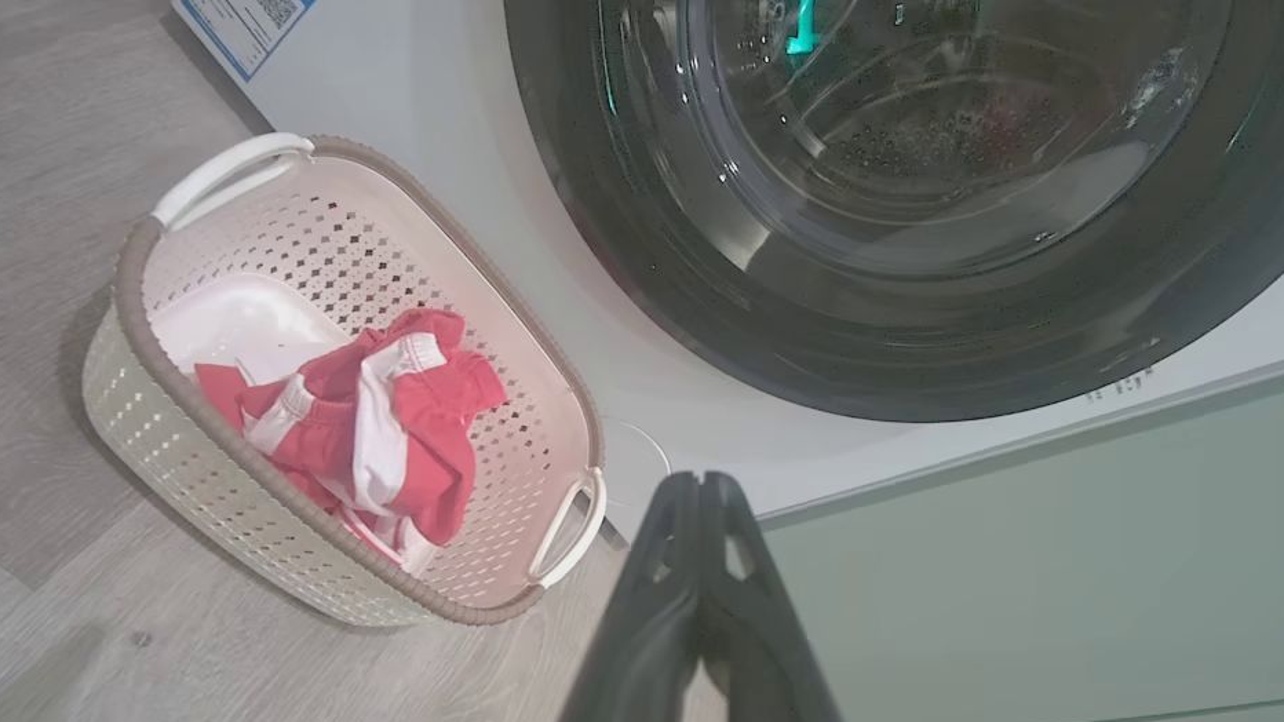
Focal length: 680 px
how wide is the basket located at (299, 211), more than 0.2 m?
yes
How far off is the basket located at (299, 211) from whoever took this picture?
approx. 44.5 cm
